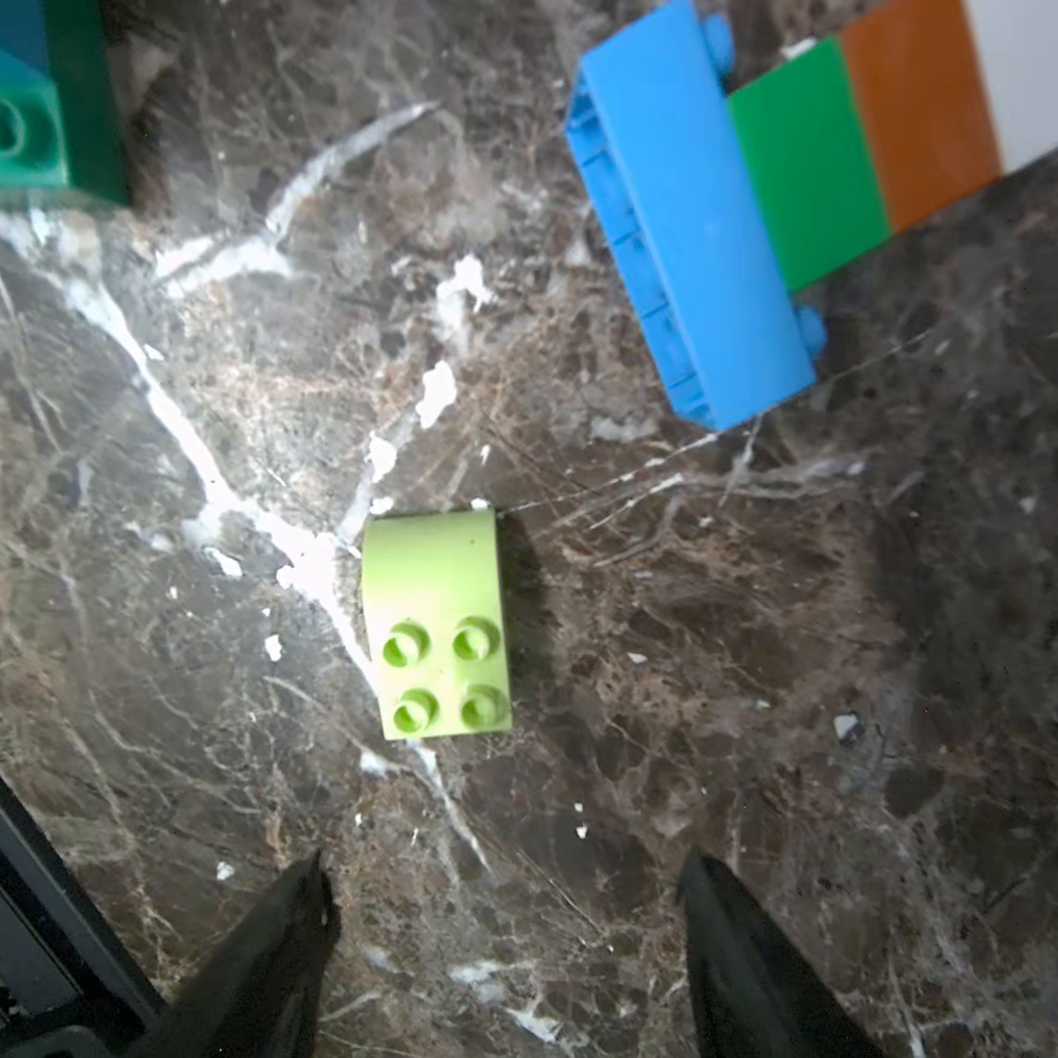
What gripper opening do I need for the pale green brick in inches? -> 1.3in
Looking at this photo, what's the depth of the pale green brick in inches? -> 5.4in
